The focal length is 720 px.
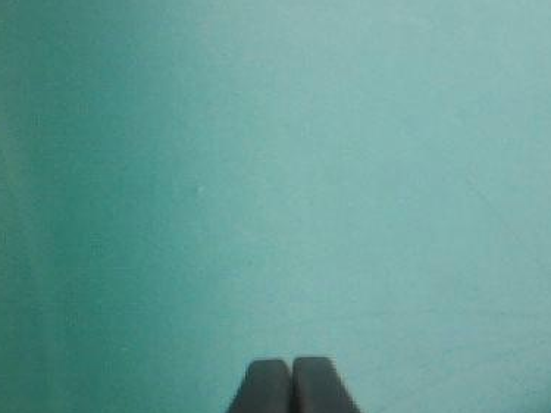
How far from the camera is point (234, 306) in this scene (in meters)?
0.317

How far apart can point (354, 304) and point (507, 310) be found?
0.234 ft

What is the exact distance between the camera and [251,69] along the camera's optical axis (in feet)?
1.168

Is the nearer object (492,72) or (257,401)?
(257,401)

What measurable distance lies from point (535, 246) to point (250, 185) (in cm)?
13.8

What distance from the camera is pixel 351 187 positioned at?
34.3 centimetres

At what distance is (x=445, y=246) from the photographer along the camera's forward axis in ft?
1.118

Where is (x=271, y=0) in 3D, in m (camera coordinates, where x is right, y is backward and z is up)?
(-0.002, -0.370, 0.104)

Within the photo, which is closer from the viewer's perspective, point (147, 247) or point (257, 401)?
point (257, 401)

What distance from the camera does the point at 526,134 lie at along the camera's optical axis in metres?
0.364

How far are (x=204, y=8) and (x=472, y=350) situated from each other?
207mm

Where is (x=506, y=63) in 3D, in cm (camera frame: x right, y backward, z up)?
(11.9, -37.6, 7.3)

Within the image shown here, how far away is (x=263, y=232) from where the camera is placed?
1.082 feet

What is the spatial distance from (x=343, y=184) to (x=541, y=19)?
0.147 meters

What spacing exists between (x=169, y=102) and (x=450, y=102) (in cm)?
13.9

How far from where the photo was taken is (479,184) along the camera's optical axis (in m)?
0.353

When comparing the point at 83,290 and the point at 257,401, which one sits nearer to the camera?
the point at 257,401

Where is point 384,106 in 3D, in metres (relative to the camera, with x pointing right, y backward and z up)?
(0.054, -0.360, 0.050)

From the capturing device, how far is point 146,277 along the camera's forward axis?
1.032ft

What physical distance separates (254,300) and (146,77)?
118 millimetres

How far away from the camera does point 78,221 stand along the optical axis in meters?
0.319
